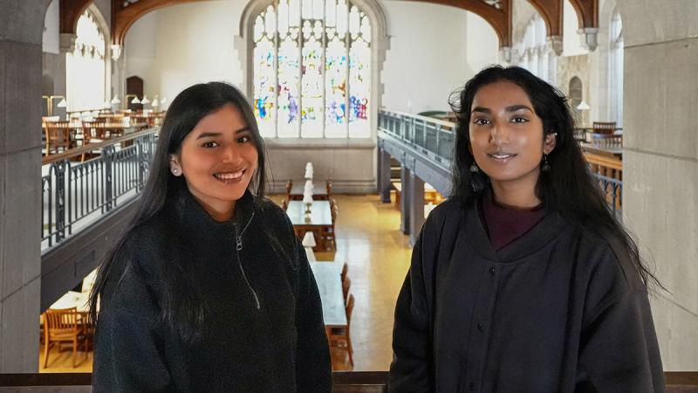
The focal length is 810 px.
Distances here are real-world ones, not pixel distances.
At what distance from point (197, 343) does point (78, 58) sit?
1668 centimetres

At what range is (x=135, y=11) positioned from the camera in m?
17.9

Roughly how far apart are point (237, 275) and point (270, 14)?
19.4 m

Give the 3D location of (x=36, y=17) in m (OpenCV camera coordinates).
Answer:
(-1.36, -0.77, 3.50)

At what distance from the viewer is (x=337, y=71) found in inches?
806

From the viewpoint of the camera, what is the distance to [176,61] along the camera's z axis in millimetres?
19922

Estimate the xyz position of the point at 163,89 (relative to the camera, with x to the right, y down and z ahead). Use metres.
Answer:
(-4.59, -2.65, 19.97)

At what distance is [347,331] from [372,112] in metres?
13.2

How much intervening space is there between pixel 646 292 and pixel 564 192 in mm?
238

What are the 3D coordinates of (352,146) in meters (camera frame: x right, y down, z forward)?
(0.10, -1.26, 20.17)

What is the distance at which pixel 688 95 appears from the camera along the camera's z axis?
122 inches

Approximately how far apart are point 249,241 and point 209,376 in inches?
10.2

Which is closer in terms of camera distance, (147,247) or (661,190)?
(147,247)

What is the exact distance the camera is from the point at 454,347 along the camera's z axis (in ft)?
4.91

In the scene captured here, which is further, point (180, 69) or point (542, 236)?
point (180, 69)

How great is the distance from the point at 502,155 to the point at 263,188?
18.9 inches

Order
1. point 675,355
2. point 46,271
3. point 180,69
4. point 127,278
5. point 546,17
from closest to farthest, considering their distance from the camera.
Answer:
point 127,278 → point 675,355 → point 46,271 → point 546,17 → point 180,69

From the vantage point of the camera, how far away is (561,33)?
15.0m

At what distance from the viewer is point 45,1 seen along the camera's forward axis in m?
3.54

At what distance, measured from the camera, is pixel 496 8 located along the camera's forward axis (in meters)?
17.4

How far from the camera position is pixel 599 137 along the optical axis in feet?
35.5

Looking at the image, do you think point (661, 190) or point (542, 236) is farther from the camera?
point (661, 190)

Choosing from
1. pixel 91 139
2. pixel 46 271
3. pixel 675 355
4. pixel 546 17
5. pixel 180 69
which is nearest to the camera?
pixel 675 355
